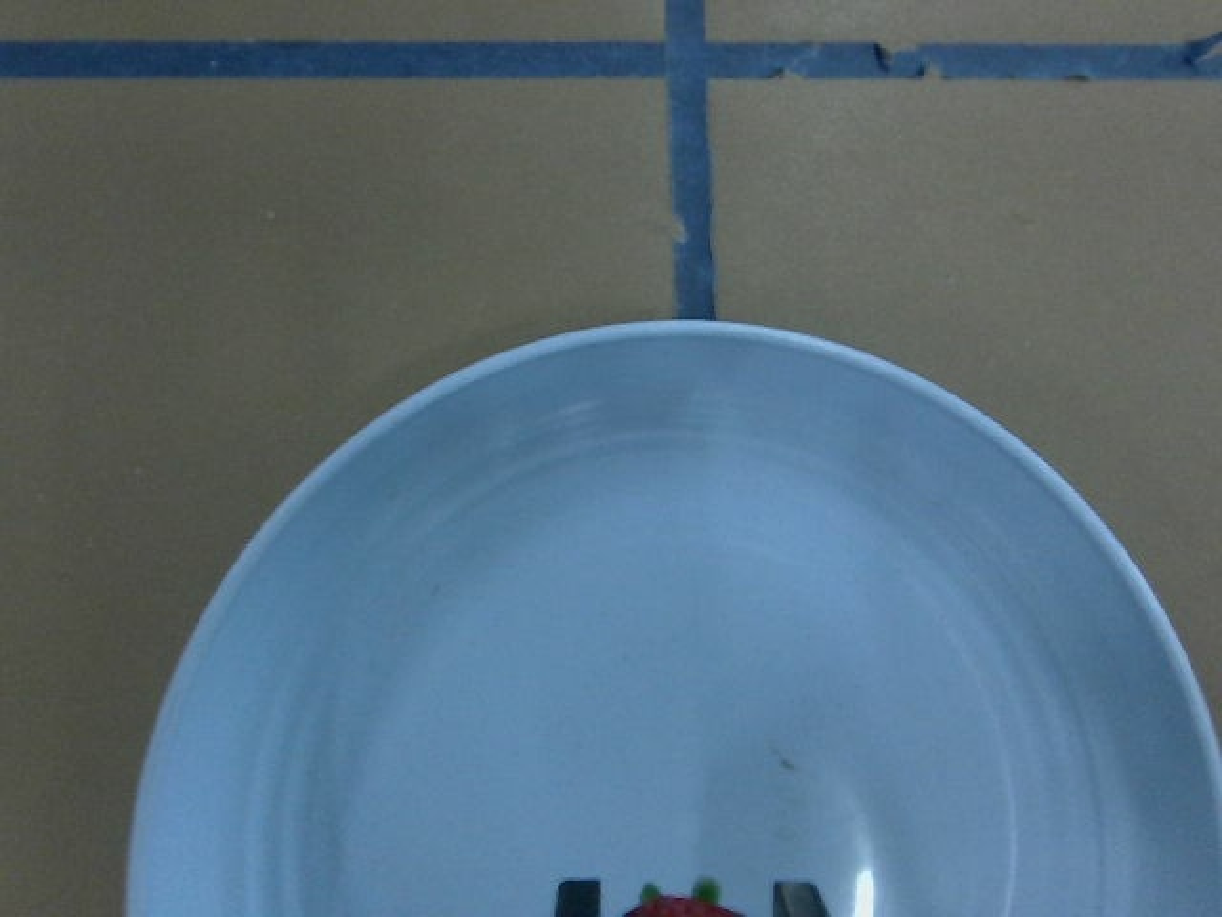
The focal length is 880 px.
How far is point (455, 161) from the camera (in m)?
0.208
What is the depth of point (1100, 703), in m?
0.181
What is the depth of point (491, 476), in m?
0.185
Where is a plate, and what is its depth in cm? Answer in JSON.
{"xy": [669, 612], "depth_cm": 19.0}
